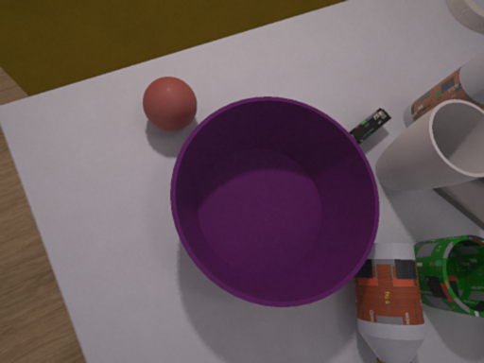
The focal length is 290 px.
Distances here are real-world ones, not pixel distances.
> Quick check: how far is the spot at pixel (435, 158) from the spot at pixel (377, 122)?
10.8 cm
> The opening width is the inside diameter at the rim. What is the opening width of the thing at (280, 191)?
17.8 cm
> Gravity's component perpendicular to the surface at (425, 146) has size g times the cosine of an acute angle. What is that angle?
89°
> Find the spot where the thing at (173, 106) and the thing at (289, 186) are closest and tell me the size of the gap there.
3.1 cm
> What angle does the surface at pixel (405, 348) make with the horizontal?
36°
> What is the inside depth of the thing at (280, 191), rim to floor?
7.2 cm
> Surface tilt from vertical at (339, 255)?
13°
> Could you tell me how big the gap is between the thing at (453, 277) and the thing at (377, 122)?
13.2 cm
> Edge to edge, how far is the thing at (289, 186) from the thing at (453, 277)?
8.5 cm
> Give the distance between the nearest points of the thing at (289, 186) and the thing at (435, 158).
4.9 cm
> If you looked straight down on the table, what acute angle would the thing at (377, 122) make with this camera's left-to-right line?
39°
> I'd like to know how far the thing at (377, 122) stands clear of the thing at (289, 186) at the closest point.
5.5 cm
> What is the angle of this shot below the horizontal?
71°
